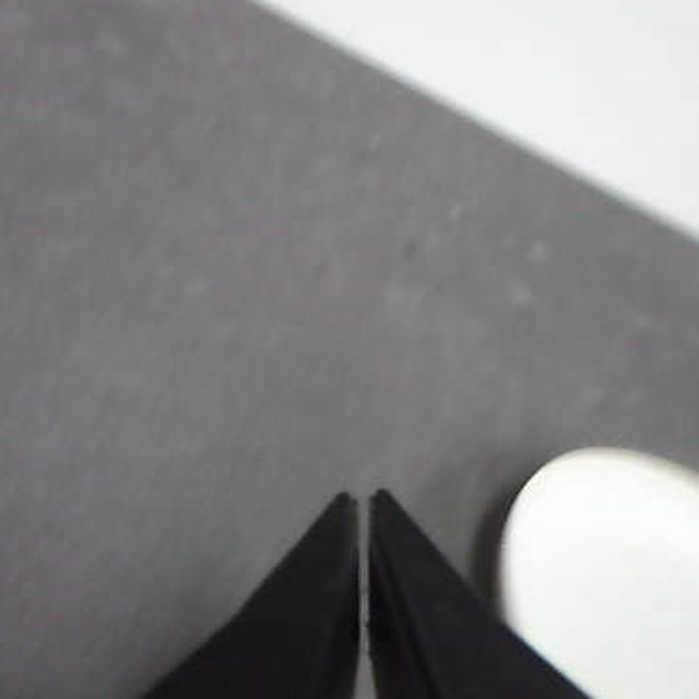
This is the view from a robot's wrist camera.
Robot self-check: advance 300 mm in gripper direction; still short of the white plate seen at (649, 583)? -> Nope
Where do I need to move, side to side and up and down, to be pointing at the white plate in mm? Count right and down as positive. -> [117, 159]
